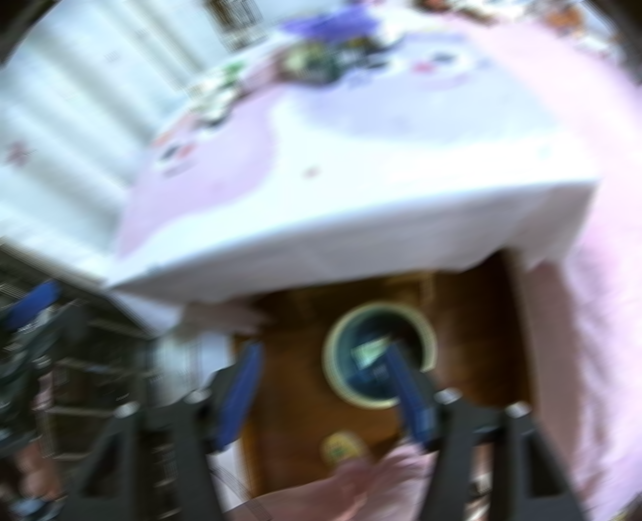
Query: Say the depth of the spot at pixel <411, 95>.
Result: approx. 22.7 cm
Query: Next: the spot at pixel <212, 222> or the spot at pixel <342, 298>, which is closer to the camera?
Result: the spot at pixel <212, 222>
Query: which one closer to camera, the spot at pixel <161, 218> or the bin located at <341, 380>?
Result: the spot at pixel <161, 218>
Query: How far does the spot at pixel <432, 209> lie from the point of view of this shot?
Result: approx. 18.9 cm
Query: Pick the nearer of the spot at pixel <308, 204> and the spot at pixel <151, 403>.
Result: the spot at pixel <308, 204>
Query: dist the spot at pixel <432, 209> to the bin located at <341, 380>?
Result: approx. 48.3 cm
